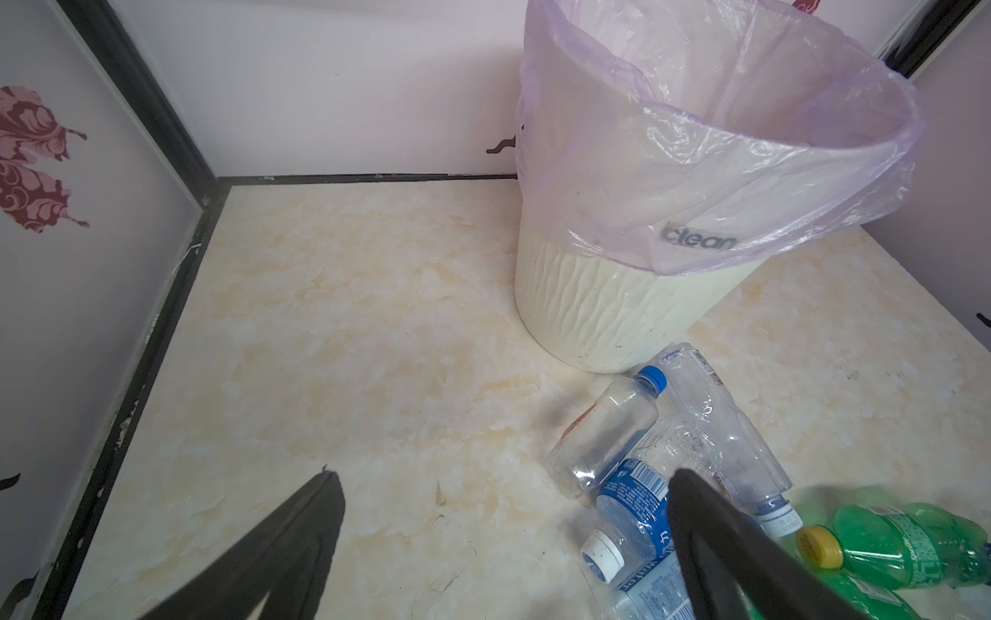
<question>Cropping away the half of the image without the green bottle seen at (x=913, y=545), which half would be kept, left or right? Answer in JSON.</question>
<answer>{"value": "right"}</answer>
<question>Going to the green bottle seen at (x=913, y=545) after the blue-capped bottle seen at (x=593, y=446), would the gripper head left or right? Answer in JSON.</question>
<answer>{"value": "right"}</answer>
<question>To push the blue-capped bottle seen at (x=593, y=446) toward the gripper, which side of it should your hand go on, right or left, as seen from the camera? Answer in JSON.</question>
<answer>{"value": "right"}</answer>
